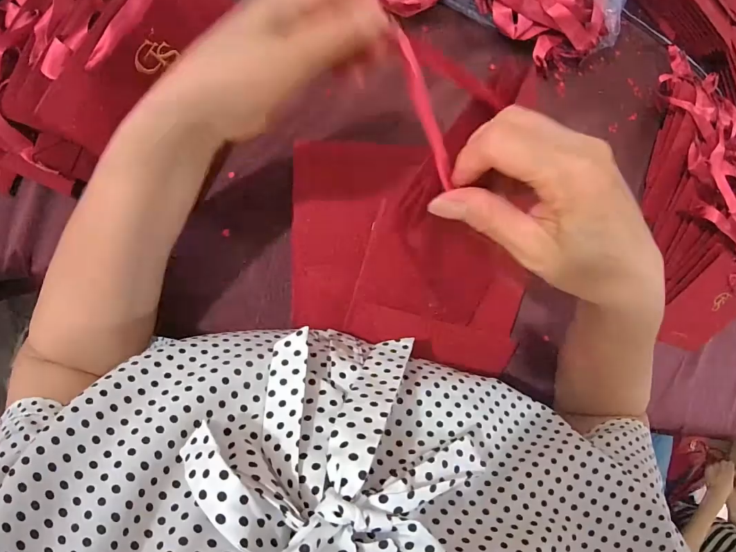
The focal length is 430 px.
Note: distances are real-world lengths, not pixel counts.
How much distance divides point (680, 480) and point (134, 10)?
3.948 ft

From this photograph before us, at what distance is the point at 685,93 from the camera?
35.6 cm

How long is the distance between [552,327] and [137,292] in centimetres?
33.6

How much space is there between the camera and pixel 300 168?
0.300 meters

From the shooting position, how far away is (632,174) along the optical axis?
1.323 feet

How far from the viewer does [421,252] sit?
305mm

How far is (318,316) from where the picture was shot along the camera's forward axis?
300mm

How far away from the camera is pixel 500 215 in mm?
191

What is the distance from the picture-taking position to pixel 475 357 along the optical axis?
1.057 feet

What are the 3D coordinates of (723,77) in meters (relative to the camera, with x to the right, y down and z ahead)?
(0.584, -0.332, 0.460)

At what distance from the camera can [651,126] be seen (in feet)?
1.376

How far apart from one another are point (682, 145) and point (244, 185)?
44.0cm

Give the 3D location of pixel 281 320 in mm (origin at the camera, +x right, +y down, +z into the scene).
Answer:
(-63, 32, 303)

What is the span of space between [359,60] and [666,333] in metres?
0.446

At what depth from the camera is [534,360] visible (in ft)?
1.202

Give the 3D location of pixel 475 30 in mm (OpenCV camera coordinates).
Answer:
(101, -238, 353)
